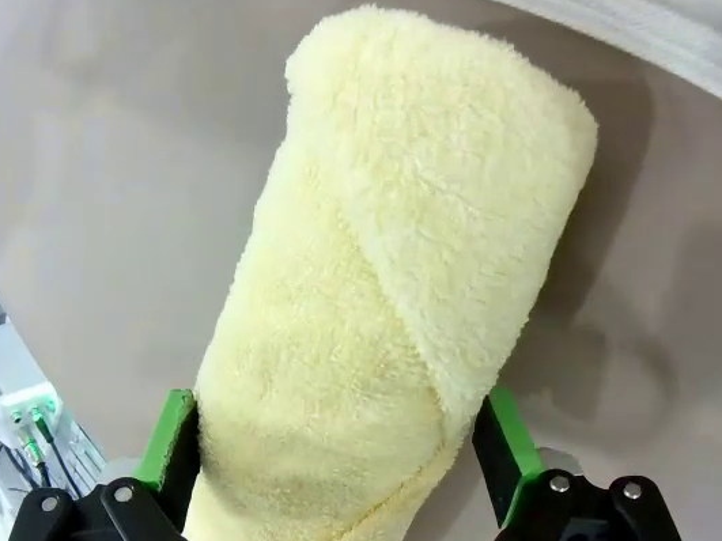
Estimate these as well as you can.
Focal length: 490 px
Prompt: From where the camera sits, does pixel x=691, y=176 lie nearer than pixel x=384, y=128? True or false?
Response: false

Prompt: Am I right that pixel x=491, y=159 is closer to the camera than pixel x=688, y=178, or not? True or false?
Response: true

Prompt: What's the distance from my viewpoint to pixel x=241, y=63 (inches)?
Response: around 8.1 in

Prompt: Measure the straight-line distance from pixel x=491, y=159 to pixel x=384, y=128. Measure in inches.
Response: around 0.9 in

